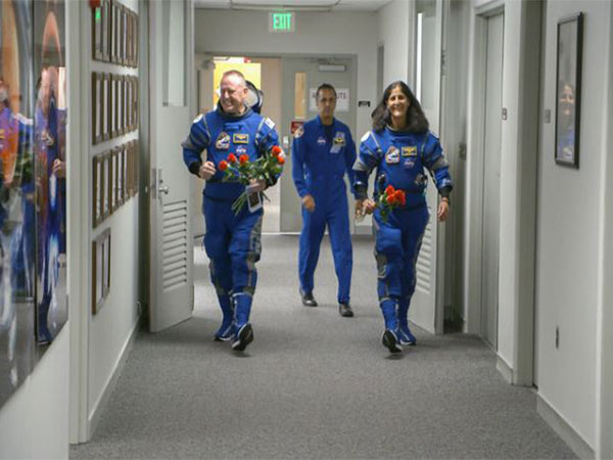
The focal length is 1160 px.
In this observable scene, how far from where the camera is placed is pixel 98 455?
16.1 feet

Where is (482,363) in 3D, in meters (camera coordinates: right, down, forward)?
(1.04, 0.79, 6.87)

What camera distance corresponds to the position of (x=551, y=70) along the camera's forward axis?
552cm

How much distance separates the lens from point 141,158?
25.6 feet

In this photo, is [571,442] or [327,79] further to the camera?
[327,79]

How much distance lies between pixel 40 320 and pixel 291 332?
457 centimetres

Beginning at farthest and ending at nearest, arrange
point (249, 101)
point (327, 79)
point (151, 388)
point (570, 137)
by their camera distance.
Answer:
1. point (327, 79)
2. point (249, 101)
3. point (151, 388)
4. point (570, 137)

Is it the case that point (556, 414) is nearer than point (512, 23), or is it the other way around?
point (556, 414)

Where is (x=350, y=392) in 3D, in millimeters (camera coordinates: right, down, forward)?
(234, 854, 6125)

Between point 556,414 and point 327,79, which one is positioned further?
point 327,79

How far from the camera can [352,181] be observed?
7.86m

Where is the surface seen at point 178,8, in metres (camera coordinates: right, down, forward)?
(-0.88, -1.53, 8.02)

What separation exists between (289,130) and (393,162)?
23.3ft

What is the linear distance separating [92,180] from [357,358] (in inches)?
97.2

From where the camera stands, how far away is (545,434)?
5.30 m

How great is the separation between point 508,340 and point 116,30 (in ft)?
8.88

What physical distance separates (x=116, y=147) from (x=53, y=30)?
8.60 ft

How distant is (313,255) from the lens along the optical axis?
8789 mm

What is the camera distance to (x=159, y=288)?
771 centimetres

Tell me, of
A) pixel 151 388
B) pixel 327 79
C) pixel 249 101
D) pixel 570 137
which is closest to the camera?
pixel 570 137

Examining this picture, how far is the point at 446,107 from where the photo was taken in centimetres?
759

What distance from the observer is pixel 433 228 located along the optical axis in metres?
7.74

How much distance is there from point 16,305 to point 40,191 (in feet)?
1.74
